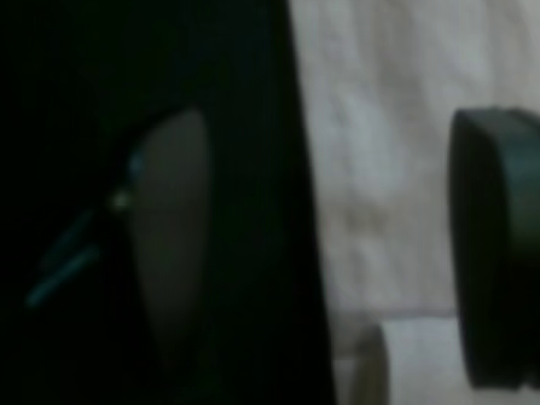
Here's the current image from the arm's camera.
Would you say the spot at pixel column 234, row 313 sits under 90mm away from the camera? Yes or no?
No
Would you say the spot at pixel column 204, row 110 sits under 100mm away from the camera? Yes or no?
No
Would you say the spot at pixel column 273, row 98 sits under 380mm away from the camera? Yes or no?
Yes
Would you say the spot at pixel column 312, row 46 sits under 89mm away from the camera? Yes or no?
No
